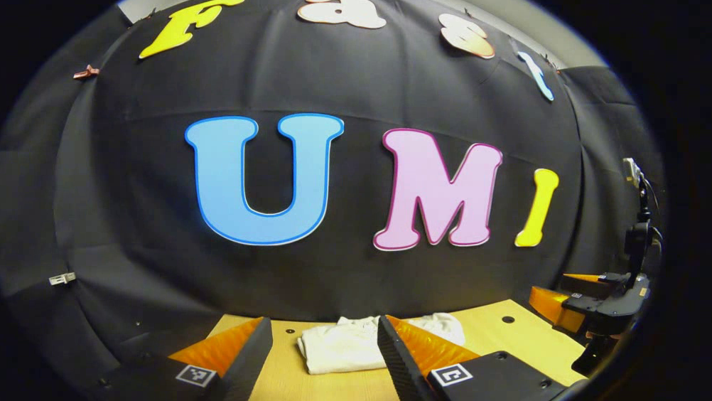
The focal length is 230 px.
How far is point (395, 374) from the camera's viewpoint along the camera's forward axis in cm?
8.2

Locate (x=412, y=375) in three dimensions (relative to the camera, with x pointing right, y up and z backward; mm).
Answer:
(27, -78, -64)

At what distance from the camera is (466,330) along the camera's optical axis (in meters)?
0.515

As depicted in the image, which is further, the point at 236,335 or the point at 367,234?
the point at 367,234

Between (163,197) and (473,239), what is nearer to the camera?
(163,197)

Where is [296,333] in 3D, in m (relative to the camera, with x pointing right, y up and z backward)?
(-0.156, -0.422, -0.521)

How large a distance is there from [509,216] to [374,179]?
0.414 metres

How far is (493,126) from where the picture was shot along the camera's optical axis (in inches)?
18.96

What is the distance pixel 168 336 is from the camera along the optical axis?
399 millimetres

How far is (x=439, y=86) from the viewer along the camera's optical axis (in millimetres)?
442

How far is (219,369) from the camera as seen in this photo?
0.056 metres

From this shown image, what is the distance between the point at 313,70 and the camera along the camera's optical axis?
40.3 centimetres

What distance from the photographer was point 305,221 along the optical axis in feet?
1.493

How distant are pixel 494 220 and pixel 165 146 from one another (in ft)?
2.741

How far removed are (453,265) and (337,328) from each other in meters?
0.368

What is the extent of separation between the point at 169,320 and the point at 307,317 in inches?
17.64

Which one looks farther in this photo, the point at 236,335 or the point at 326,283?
the point at 326,283
